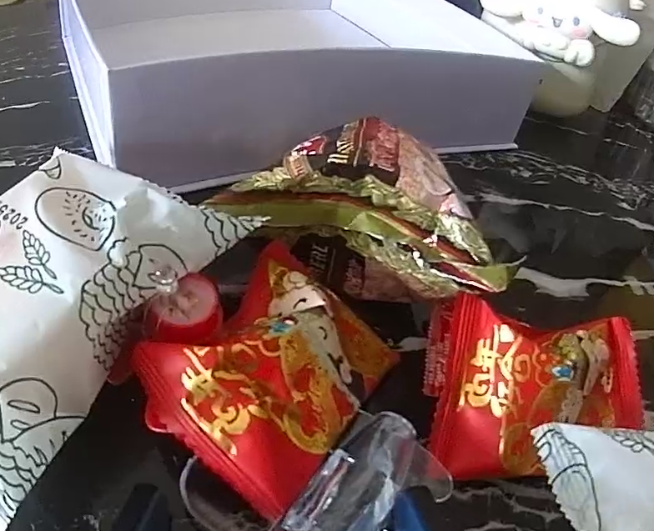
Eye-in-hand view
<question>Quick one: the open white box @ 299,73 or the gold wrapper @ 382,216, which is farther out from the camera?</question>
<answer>open white box</answer>
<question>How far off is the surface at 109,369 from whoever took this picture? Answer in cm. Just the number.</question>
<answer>11.9</answer>
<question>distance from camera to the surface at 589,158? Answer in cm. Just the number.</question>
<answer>31.2</answer>
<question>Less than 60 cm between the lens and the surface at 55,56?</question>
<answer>Yes.</answer>
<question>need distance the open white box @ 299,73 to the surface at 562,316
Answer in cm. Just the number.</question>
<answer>14.1</answer>
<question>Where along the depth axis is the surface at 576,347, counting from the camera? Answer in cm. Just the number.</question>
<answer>14.5</answer>
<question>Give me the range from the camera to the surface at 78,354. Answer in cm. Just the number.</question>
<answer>10.3</answer>
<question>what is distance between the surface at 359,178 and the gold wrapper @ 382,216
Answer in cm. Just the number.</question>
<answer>1.3</answer>
